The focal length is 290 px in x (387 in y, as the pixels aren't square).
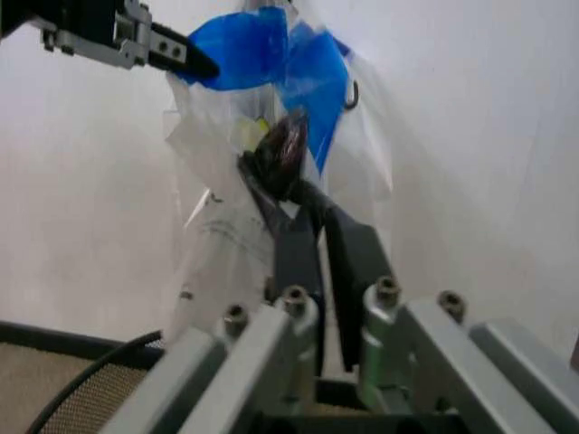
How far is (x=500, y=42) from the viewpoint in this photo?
0.394m

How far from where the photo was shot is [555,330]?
47.5 centimetres

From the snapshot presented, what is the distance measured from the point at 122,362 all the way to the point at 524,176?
0.842m

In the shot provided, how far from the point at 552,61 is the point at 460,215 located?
18.7 cm

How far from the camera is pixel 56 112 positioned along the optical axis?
1.862 ft

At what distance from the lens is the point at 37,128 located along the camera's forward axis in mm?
587

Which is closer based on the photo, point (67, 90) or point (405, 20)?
point (405, 20)

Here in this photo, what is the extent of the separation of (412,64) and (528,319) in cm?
37.2

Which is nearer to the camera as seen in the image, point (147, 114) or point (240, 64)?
point (240, 64)

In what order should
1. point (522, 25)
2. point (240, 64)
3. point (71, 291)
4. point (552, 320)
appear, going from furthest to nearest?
point (71, 291) > point (552, 320) > point (522, 25) > point (240, 64)

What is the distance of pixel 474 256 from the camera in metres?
0.472

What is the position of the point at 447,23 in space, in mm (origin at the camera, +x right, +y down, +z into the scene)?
(225, -200, 401)

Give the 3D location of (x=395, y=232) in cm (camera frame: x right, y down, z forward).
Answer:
(18.6, 1.9, 48.8)

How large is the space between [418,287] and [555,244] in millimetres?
203

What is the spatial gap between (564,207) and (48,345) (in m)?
1.091

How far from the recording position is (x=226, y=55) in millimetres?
240

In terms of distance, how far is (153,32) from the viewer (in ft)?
0.625

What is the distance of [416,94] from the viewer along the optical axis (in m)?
0.431

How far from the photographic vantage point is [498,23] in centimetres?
38.9

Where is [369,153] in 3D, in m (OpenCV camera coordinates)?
(0.111, -0.063, 0.383)

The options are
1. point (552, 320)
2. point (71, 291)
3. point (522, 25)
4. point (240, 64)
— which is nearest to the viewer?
point (240, 64)

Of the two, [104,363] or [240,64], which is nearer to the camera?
[240,64]

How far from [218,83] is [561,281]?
0.558 meters
